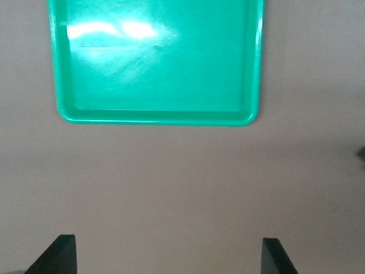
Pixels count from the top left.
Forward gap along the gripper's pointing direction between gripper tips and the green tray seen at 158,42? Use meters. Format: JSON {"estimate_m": 0.376}
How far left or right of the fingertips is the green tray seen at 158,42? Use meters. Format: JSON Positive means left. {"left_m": 0.041}
